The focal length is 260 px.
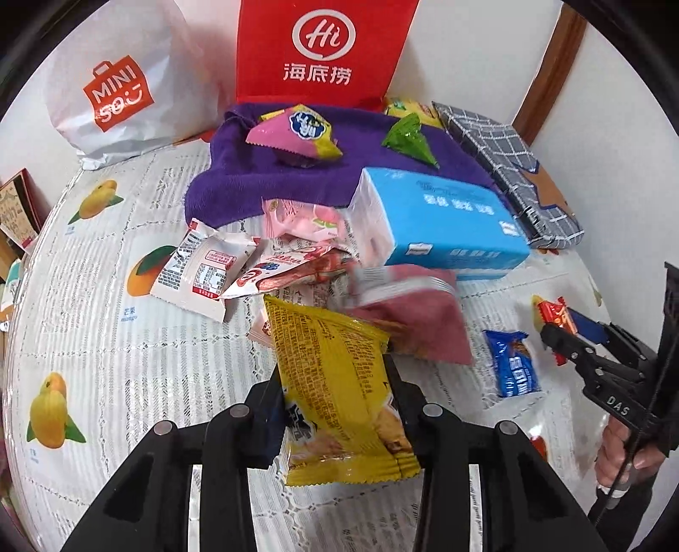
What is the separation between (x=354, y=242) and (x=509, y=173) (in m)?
0.290

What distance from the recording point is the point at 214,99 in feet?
0.866

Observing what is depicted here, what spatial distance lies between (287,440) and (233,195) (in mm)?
189

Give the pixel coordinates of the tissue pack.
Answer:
(441, 225)

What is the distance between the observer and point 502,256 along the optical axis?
19.0 cm

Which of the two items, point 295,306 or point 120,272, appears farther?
point 120,272

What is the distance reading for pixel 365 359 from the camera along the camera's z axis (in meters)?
0.098

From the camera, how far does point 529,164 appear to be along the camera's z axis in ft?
1.278

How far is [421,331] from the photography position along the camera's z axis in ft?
0.490

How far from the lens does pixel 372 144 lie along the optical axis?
1.073ft

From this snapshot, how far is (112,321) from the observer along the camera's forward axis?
0.477 ft

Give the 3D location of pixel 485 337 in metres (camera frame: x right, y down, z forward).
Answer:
(0.132, 0.037, 0.199)

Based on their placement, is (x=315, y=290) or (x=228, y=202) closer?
(x=315, y=290)

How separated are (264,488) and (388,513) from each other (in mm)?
79

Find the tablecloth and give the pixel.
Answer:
(85, 331)

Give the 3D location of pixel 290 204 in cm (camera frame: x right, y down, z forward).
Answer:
(-3.6, -7.3, 20.1)

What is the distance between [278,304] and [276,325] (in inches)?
0.44

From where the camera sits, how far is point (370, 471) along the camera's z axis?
64mm

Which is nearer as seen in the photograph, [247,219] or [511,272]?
[247,219]
